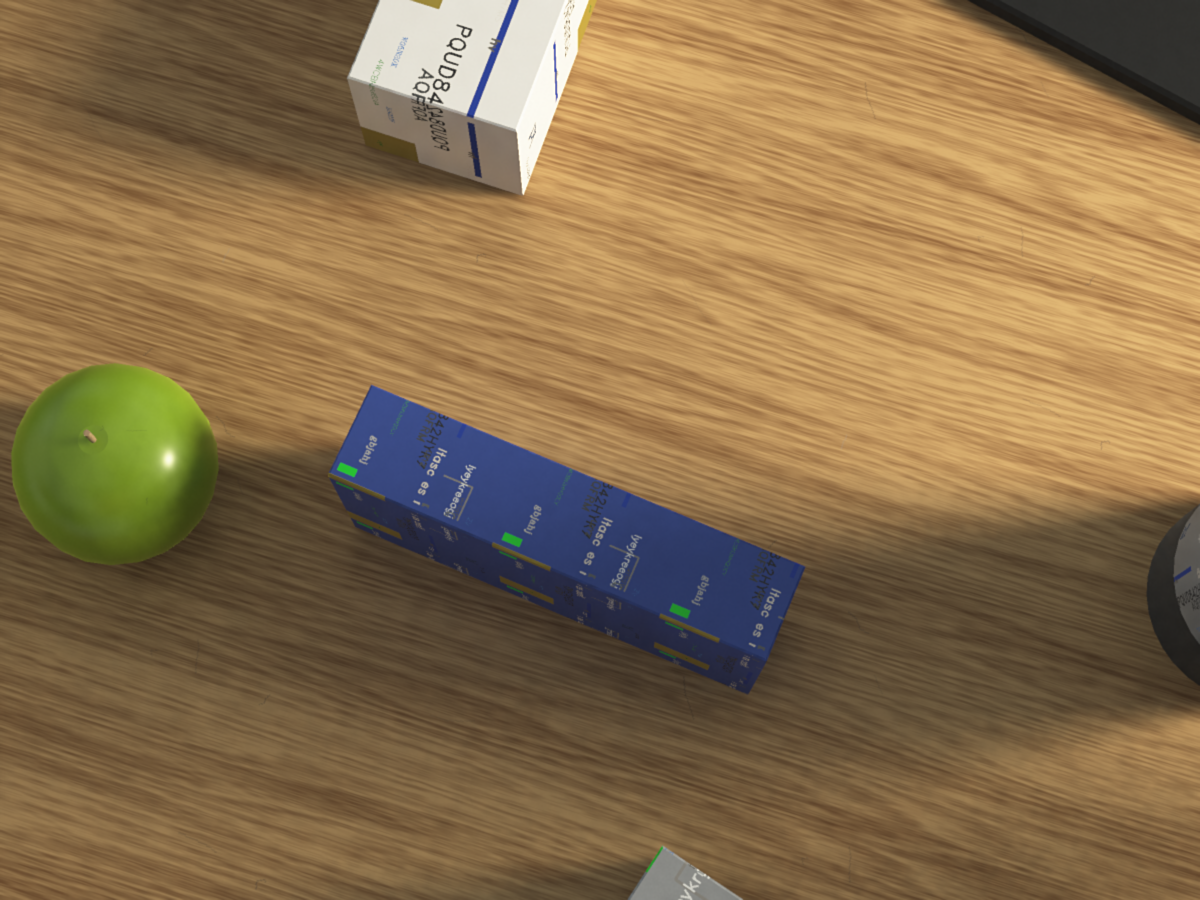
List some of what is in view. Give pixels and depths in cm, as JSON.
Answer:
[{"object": "box", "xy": [563, 539], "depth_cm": 73.1}]

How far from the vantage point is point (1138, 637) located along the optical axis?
2.671 ft

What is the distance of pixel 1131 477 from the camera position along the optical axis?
832mm

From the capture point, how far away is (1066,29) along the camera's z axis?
87.2cm

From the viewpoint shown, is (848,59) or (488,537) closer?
(488,537)

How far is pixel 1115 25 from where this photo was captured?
87.3 centimetres

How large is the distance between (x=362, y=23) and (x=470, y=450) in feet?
0.81

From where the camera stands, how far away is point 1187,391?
842 mm

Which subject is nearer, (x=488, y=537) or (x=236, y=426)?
(x=488, y=537)

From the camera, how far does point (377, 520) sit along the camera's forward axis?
0.79 metres

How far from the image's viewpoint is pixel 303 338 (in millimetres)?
847

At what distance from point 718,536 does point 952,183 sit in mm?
230

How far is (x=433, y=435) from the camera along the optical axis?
2.433ft

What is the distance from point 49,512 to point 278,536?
10.1cm

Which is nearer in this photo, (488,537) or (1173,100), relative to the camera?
(488,537)

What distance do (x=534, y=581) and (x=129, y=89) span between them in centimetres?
30.2

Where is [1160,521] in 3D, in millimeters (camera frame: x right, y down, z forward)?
(236, 30, 827)

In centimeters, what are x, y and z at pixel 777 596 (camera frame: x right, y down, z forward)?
(6.6, 5.4, 72.6)
